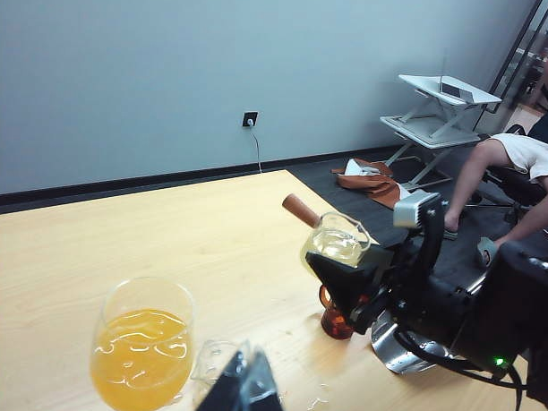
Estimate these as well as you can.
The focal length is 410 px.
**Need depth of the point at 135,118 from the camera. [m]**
Roughly 1.993m from the viewpoint.

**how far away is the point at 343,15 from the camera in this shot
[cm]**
Roughly 239.3cm.

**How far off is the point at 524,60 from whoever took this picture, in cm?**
I'd estimate 363.1cm.

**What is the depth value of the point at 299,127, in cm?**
It's about 274.4cm away.

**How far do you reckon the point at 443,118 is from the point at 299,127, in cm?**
The distance is about 141.0cm.

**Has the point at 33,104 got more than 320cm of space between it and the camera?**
nope

